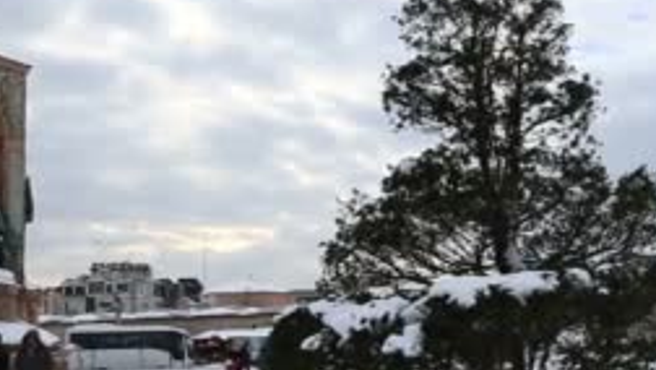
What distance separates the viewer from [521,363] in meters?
7.30

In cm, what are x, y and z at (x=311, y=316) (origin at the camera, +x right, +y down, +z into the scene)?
(-13, 106, 772)

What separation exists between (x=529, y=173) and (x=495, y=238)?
68 cm

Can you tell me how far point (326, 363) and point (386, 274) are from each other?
5.78ft

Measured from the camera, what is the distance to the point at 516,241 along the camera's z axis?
8770 millimetres

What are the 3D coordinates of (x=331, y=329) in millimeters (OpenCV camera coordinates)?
(34, 1118, 7410)

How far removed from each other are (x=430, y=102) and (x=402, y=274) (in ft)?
5.60

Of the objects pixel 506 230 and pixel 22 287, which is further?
pixel 22 287

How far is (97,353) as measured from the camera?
49.3m

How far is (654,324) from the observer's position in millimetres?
7588

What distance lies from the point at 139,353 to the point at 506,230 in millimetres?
43333

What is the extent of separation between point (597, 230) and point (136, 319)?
2999 inches

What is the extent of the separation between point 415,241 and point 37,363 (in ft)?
23.4

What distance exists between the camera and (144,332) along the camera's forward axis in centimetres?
5070

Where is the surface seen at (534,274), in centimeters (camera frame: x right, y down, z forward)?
(159, 68, 720)

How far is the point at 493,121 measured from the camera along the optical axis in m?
9.09

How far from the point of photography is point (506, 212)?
860 cm

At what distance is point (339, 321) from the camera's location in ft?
24.2

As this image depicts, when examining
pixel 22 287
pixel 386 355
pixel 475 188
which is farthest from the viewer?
pixel 22 287

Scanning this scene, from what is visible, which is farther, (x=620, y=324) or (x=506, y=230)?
(x=506, y=230)

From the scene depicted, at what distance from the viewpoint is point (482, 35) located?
918 cm

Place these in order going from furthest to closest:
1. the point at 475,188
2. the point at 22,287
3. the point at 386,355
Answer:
the point at 22,287 → the point at 475,188 → the point at 386,355
